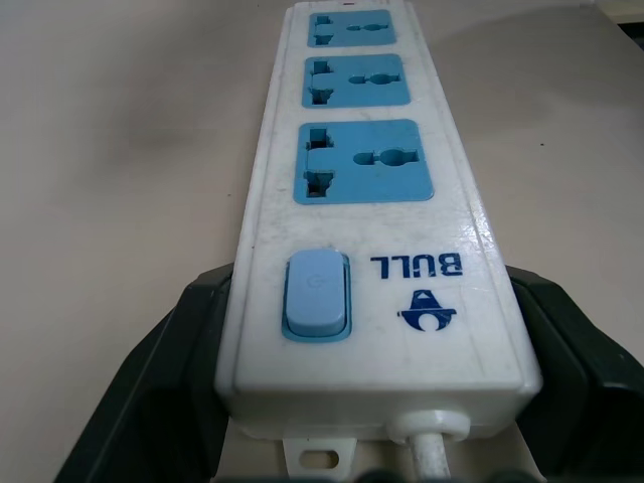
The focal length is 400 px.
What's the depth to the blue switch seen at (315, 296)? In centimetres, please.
7.0 cm

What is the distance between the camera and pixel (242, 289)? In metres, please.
0.075 m

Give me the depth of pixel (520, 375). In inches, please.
2.5 in

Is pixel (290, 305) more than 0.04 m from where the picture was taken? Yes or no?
yes

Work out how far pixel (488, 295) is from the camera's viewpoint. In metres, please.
0.071 m

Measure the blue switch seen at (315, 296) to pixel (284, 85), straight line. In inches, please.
3.2 in

